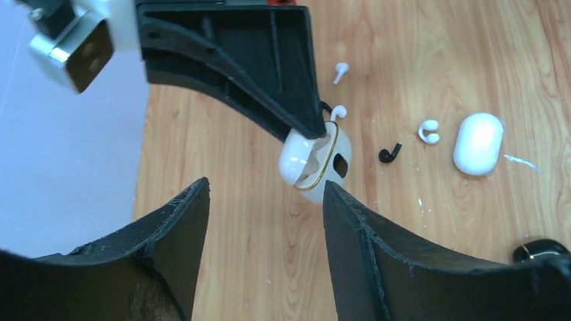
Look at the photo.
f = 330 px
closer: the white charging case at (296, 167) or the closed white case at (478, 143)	the white charging case
